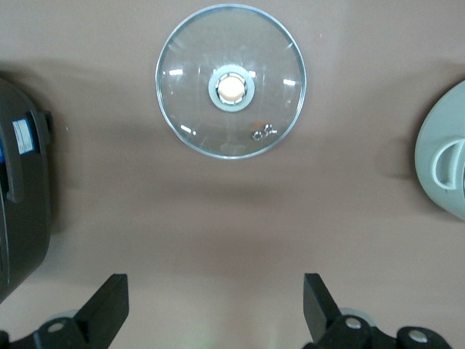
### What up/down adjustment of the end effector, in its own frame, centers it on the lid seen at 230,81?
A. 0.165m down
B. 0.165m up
B. 0.165m up

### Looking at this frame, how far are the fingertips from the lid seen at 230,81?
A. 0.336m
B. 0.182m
A. 0.336m

